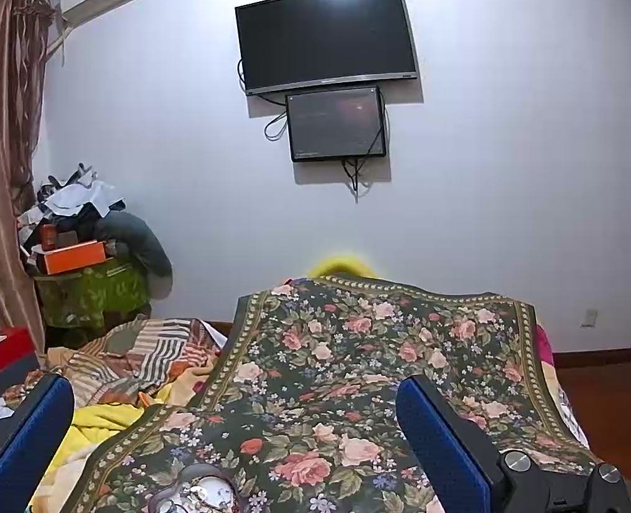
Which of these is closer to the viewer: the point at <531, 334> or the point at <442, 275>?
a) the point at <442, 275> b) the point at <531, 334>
b
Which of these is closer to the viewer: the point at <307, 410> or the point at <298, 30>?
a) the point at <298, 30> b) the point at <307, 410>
b
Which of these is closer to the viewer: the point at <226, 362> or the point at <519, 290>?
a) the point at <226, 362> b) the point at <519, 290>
a
